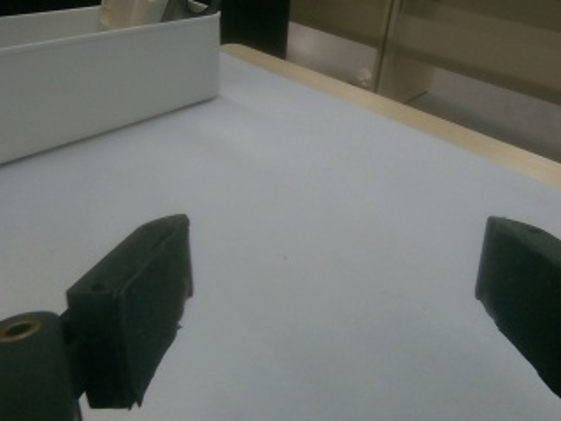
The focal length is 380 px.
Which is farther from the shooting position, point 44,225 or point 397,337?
point 44,225

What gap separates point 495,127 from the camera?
189.3 centimetres

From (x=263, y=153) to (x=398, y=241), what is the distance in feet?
0.519

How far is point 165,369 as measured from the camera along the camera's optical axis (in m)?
0.203

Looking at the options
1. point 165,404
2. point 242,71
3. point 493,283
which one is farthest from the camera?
point 242,71

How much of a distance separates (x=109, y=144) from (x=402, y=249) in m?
0.289

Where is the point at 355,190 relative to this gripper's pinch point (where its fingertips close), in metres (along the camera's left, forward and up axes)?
(-0.051, 0.218, 0.024)

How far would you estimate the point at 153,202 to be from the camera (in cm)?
31.1

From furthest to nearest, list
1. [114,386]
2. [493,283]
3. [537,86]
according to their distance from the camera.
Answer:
[537,86]
[493,283]
[114,386]

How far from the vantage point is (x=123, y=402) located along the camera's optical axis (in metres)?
0.069

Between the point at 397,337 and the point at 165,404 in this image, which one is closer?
the point at 165,404

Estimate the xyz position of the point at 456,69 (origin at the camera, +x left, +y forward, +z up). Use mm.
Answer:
(-734, 1546, 588)

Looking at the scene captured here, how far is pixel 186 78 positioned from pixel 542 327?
41.1cm

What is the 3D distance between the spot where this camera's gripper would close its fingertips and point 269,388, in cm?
12.1

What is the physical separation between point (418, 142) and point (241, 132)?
0.187 meters

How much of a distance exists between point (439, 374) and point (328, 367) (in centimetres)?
6.0

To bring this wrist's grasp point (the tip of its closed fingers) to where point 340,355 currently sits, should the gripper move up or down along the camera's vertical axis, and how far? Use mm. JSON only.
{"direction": "down", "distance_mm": 74}

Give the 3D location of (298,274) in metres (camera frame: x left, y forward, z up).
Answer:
(-0.013, 0.255, -0.043)

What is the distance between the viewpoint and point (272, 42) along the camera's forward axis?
4.667ft

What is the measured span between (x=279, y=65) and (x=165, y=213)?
0.407m

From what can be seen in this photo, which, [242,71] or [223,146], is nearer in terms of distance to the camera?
[223,146]

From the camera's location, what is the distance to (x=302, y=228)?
290 millimetres

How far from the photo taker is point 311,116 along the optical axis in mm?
437

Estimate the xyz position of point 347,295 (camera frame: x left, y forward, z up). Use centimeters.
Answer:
(-4.3, 24.2, -5.4)

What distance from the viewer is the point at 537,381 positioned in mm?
197

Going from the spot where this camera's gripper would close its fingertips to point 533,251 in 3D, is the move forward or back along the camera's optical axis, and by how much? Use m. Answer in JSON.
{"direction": "back", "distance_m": 0.035}

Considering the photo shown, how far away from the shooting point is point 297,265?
26.1cm
